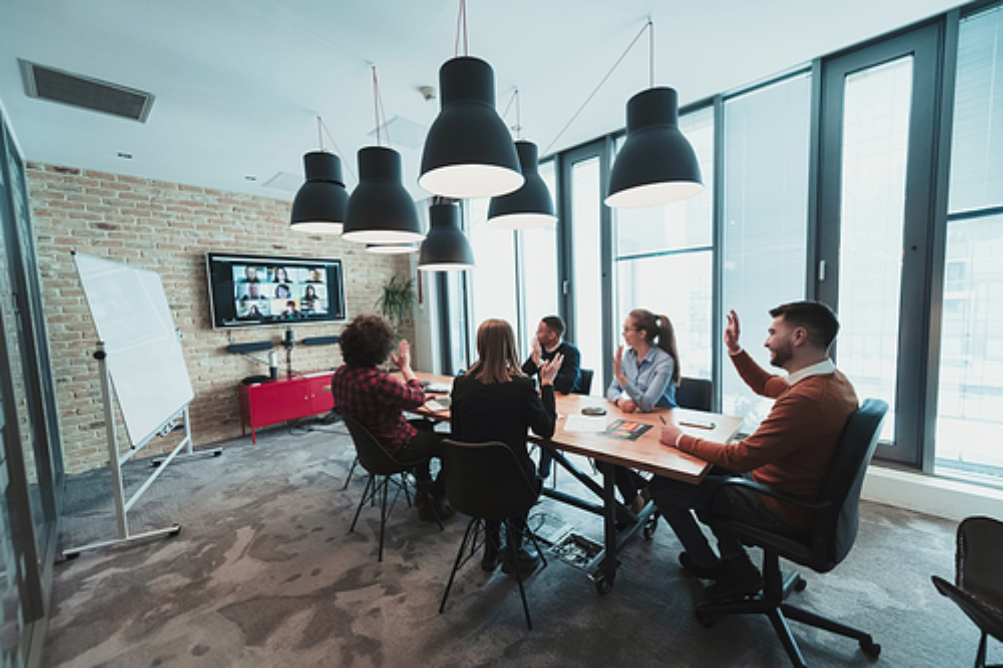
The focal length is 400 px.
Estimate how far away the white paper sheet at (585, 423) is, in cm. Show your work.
Endpoints: (564, 422), (607, 424)
Actual size: about 24.6 cm
Size in pixels = sqrt((607 - 564)^2 + (424 - 422)^2) = 43 px
Depth = focal length * actual size / size in pixels = 400 * 24.6 / 43 = 228.8 cm
